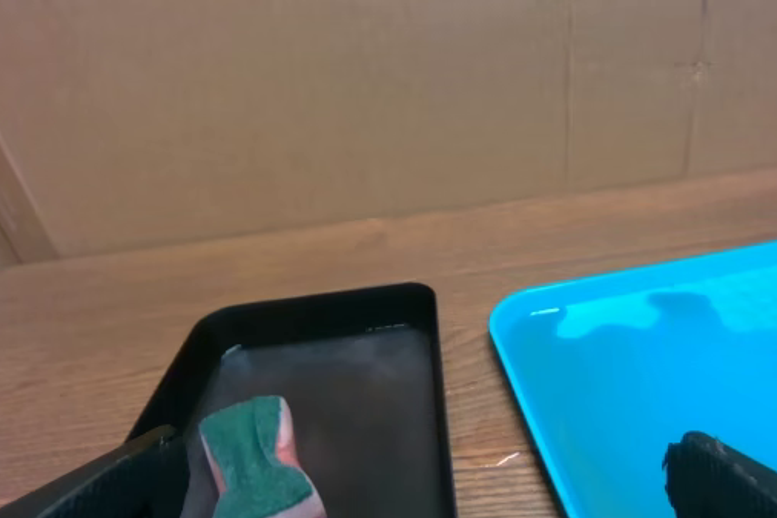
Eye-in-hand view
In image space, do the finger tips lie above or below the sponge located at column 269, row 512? In the photo, the finger tips are above the sponge located at column 269, row 512.
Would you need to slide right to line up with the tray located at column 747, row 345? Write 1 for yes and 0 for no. 1
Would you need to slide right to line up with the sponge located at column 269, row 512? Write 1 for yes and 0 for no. 0
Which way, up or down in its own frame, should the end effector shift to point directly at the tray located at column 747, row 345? In the gripper's frame, the vertical direction toward the tray located at column 747, row 345 is down.
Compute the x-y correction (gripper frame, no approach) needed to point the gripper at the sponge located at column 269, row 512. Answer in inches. The gripper should go 3.1 in left and 5.5 in down.
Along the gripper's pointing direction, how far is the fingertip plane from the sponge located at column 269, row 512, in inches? Still 3.9 in.
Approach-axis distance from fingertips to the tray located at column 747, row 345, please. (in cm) 21.4 cm forward.
